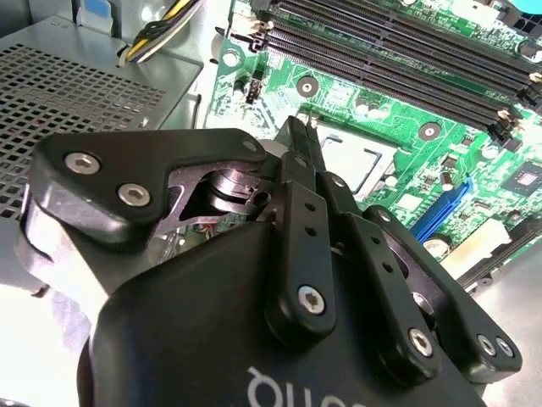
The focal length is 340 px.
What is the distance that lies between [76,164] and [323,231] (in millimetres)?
63

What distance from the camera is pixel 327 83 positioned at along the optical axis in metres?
0.183

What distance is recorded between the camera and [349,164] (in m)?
0.209

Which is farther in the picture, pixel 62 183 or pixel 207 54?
pixel 207 54

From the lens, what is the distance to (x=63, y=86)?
0.144 metres

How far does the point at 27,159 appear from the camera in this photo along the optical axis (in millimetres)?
112

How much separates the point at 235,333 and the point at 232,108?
0.160 metres

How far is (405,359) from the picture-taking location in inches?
2.68

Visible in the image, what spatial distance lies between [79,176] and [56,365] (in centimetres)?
8.7

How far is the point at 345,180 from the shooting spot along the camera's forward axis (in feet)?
0.712

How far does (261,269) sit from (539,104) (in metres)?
0.162

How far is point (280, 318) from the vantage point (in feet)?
0.214

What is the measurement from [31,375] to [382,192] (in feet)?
0.686

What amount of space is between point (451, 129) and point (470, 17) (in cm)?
6.1

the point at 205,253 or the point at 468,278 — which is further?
the point at 468,278

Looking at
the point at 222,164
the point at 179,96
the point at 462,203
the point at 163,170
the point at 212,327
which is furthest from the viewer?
the point at 462,203

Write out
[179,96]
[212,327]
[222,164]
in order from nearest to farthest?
[212,327] → [222,164] → [179,96]

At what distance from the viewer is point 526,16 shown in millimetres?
139

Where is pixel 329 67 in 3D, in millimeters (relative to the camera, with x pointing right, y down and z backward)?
(31, -69, -171)

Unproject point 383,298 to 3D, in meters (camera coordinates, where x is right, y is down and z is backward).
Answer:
(0.027, 0.023, -0.080)

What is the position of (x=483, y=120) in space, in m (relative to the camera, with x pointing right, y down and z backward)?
(0.116, -0.044, -0.179)

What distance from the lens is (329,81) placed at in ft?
0.599

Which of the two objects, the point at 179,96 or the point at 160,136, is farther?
the point at 179,96
